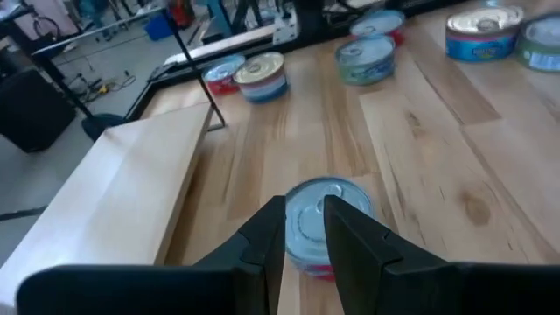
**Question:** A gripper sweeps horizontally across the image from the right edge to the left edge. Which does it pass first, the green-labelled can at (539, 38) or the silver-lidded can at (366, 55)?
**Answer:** The green-labelled can.

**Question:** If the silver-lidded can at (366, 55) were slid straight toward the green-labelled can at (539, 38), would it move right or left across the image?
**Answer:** Right.

